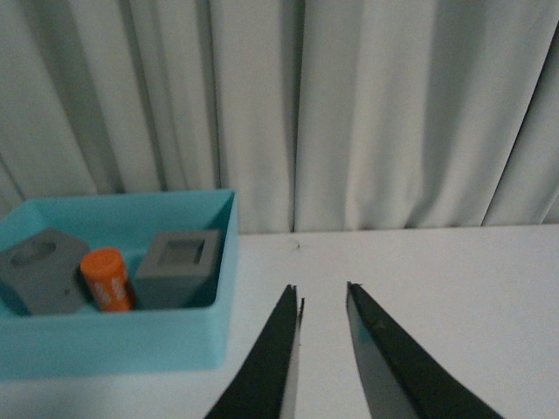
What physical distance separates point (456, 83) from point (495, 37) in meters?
0.07

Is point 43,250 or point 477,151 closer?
point 43,250

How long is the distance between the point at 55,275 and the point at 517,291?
0.60m

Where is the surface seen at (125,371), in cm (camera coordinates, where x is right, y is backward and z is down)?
(-17.2, -38.4, 17.6)

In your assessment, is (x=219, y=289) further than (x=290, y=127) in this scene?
No

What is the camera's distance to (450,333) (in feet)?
1.38

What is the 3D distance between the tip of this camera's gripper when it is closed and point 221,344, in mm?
309

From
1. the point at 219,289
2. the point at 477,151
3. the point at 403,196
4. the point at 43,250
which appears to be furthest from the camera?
the point at 403,196

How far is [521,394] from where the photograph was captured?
356 mm

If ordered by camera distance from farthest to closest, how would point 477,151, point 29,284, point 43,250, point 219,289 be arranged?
point 477,151 → point 43,250 → point 29,284 → point 219,289

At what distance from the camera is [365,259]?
1.783 feet

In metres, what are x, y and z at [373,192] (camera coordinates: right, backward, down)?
(0.152, -0.568, -0.035)

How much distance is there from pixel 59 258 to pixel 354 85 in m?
0.43

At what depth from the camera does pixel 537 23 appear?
1.320 ft

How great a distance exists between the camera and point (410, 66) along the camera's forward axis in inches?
17.84

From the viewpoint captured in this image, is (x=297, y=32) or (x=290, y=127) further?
(x=290, y=127)

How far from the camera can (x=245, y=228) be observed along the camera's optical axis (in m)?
0.60

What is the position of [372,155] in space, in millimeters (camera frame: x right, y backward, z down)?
(140, -524, -87)

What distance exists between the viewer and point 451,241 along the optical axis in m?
0.58

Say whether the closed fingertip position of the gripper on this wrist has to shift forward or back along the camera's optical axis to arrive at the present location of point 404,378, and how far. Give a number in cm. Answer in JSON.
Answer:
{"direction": "back", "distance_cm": 3.5}

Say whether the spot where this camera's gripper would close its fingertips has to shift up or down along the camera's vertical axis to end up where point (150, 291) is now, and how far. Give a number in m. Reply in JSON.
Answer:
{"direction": "down", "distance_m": 0.069}

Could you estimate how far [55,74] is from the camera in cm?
45.4

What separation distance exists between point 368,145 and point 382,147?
2.3 cm

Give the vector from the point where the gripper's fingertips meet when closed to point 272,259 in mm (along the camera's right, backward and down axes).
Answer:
(-19, -448, 50)

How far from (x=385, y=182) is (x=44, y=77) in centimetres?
50.1

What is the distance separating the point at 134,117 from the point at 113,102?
0.102 feet

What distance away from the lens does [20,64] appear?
431 mm
